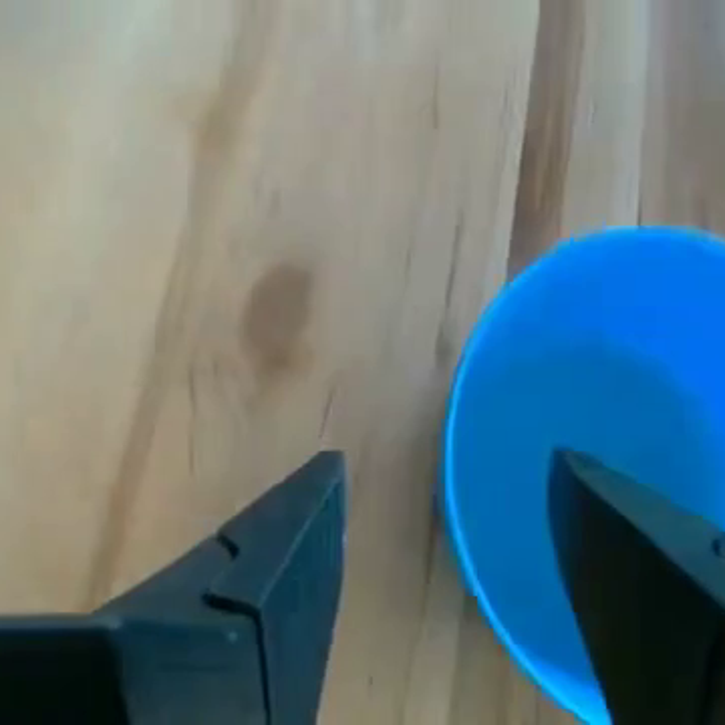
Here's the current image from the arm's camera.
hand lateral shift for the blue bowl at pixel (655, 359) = Right: 6.5 centimetres.
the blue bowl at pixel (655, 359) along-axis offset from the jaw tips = 8.1 centimetres.
